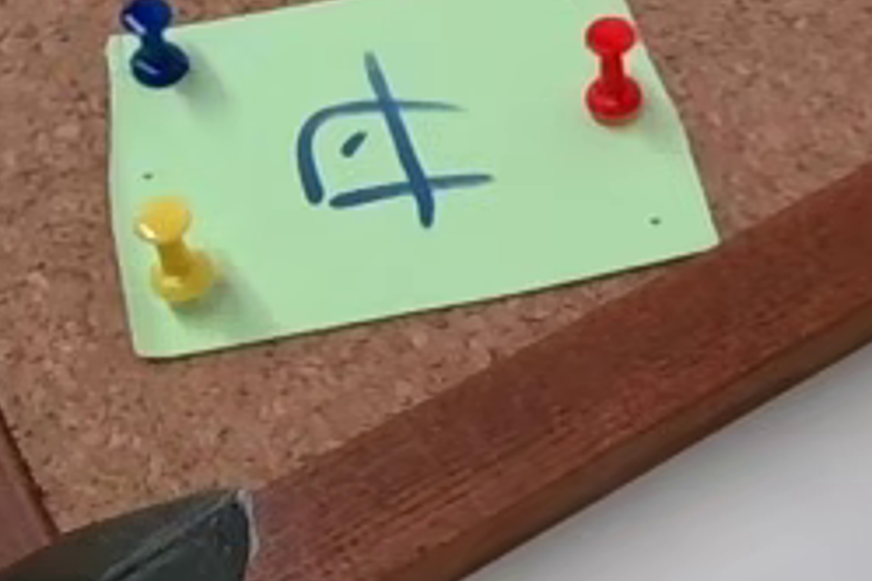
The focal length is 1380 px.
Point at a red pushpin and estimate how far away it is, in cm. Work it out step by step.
Location: (611, 64)
Opposite edges: (614, 15), (614, 124)
Apparent size = 124 − 15 = 109 px
True size ≈ 1.5 cm
Distance = focal length × true size / apparent size = 1380 × 1.5 / 109 = 19.0 cm
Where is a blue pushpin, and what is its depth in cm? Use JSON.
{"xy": [148, 40], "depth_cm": 18.4}
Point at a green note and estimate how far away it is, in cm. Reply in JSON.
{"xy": [407, 152], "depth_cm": 18.7}
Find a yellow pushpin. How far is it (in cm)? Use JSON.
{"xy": [180, 250], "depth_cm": 16.5}
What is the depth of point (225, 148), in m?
0.186
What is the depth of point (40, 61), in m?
0.191
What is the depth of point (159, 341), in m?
0.172
